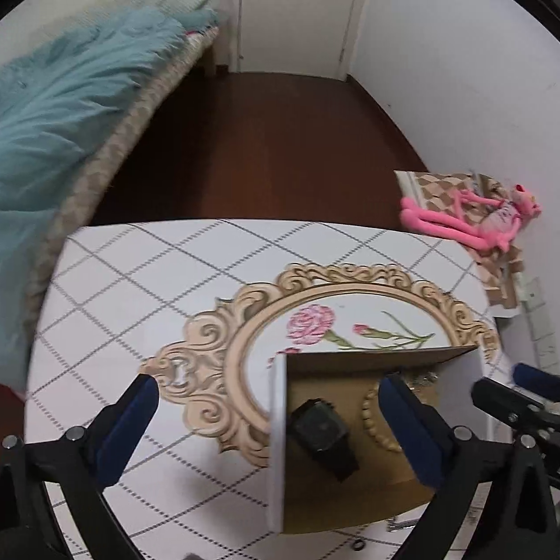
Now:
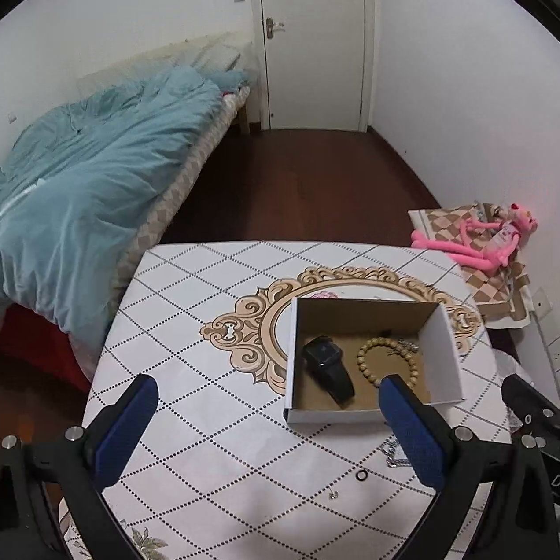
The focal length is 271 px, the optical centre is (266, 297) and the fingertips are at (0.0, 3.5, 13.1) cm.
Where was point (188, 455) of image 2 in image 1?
[152, 535]
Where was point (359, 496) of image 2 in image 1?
out of view
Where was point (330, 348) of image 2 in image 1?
[332, 424]
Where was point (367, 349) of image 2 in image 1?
[375, 395]
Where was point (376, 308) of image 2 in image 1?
[399, 353]
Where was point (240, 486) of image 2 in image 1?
out of view
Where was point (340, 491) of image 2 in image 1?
out of view
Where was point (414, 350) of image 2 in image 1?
[433, 379]
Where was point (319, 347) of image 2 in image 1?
[317, 423]
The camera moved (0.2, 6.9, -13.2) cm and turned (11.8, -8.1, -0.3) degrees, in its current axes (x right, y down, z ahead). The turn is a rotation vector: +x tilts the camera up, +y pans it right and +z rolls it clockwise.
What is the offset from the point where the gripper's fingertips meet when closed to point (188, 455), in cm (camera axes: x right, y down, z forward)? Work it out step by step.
In image 1: (152, 535)
Lens distortion: too large to triangulate
Depth by eye ≈ 25.2 cm
Right of the camera ≈ -8.6 cm
Down from the camera ≈ 17.3 cm
From the fingertips = (right, down, depth) - fingertips = (-8.6, 17.3, 25.2) - (0.0, 3.5, 13.1) = (-8.6, 13.8, 12.1) cm
Would closing now pinch that exact spot? no
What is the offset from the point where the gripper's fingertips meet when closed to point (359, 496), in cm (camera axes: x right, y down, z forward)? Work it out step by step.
In image 1: out of view, so can't triangulate
Depth by eye ≈ 21.4 cm
Right of the camera ≈ 9.7 cm
Down from the camera ≈ 20.9 cm
From the fingertips = (right, down, depth) - fingertips = (9.7, 20.9, 21.4) - (0.0, 3.5, 13.1) = (9.7, 17.4, 8.3) cm
Would closing now pinch that exact spot? no
